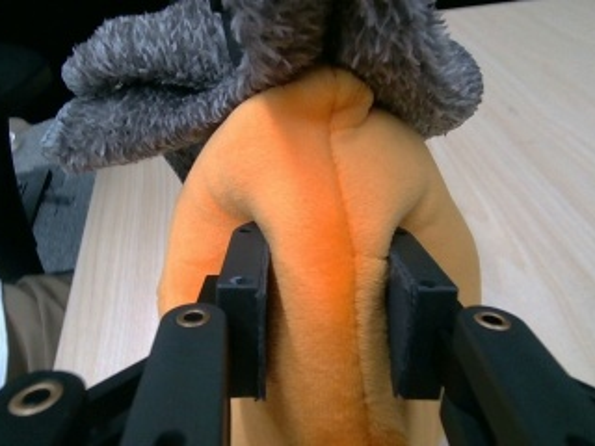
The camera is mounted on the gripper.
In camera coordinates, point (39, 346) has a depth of 293 millimetres.
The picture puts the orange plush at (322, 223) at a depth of 86 millimetres.
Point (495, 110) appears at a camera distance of 351 millimetres.
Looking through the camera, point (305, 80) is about 90 millimetres away.
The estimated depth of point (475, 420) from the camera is 67 millimetres.
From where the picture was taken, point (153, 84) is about 126 millimetres away.
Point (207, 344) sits 61 millimetres from the camera.
